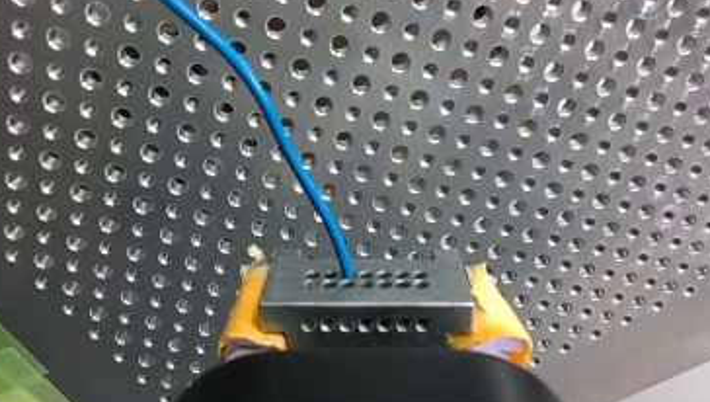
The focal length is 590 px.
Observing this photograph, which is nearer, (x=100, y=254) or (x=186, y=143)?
(x=186, y=143)

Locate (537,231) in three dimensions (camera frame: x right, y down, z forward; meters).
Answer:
(0.098, 0.016, 0.317)

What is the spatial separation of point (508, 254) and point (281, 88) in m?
0.153

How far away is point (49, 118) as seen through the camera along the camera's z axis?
26.0 cm

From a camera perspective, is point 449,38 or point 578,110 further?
point 578,110

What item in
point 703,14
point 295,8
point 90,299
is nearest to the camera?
point 295,8

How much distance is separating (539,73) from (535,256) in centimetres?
10.4

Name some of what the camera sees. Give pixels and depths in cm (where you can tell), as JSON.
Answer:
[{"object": "grey connector", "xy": [369, 295], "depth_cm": 10.7}, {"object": "blue cable", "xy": [262, 102]}, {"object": "big table", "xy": [574, 102], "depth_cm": 28.4}]

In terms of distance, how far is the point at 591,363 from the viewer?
14.61 inches

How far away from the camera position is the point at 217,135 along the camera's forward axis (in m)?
0.275

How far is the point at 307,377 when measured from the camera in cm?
7.9

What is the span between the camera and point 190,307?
0.319 metres

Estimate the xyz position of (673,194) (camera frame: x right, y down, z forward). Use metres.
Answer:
(0.171, -0.004, 0.317)

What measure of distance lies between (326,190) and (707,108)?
0.635 feet

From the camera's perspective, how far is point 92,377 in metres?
0.335

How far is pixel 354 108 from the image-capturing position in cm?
27.6

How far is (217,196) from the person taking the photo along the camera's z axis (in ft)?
0.942

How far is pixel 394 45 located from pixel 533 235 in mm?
132
